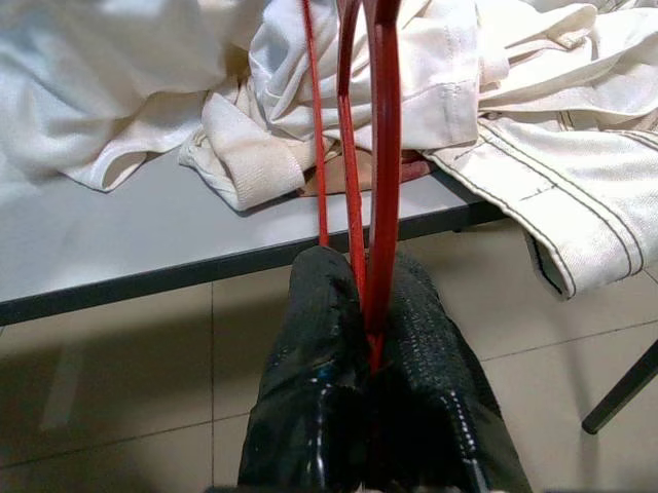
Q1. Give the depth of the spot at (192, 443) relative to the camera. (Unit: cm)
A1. The spot at (192, 443) sits about 86.4 cm away.

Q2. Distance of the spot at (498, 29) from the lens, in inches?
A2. It's 8.9 in away.

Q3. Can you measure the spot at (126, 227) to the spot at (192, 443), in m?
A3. My estimate is 0.811 m.

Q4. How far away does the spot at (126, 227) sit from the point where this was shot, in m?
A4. Looks like 0.205 m.

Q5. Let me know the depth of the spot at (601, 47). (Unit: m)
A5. I'd say 0.215 m.

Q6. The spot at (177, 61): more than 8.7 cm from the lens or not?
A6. yes

